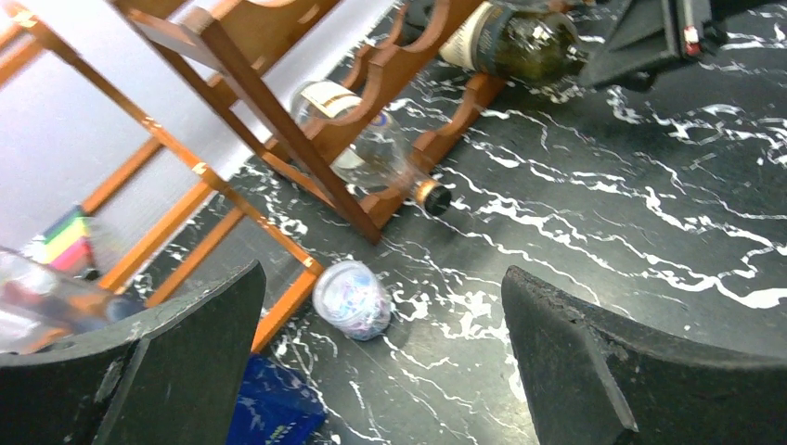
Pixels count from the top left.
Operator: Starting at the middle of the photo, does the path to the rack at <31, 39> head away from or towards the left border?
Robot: Towards
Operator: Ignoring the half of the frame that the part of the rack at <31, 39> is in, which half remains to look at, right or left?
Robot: Right
